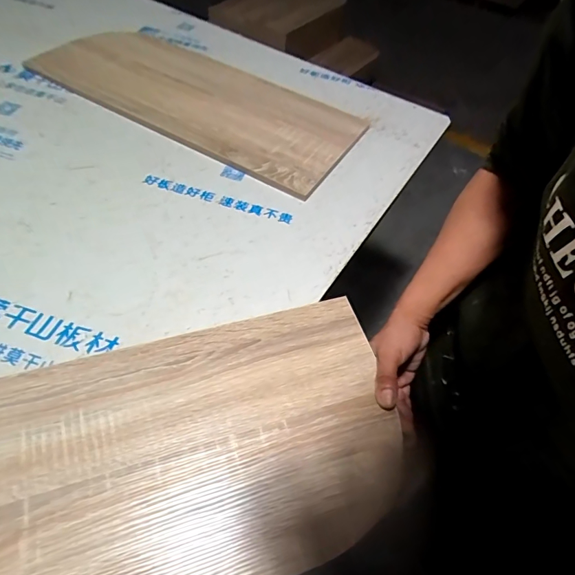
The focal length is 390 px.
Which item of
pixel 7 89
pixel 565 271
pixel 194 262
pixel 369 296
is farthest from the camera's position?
pixel 369 296

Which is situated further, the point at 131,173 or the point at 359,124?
the point at 359,124

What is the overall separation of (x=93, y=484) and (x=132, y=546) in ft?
0.198

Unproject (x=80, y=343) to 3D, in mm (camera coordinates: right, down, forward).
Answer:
(-222, 60, 415)

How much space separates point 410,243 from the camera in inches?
73.35

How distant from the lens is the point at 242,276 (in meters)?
0.483

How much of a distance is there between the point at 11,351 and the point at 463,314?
49.6cm

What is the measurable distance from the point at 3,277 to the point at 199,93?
17.40 inches

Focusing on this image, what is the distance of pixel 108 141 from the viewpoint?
0.611m

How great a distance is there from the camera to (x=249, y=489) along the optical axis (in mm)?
337

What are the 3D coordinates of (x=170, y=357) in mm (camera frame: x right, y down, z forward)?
(-121, 73, 401)

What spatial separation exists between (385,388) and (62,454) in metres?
0.303

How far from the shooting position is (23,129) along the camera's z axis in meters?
0.602

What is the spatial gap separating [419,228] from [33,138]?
164.0 cm

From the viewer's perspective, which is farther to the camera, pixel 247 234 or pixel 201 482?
pixel 247 234

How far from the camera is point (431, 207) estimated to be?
187.2cm

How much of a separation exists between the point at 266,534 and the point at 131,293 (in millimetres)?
292

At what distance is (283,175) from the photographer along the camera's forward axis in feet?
1.926

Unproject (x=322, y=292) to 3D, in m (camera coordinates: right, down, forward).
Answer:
(0.044, 0.006, 0.483)

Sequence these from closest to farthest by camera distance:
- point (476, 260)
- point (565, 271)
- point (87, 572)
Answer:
point (565, 271)
point (87, 572)
point (476, 260)

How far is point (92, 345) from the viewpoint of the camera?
415 mm

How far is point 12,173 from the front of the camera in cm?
54.9

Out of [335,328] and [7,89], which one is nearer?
[335,328]
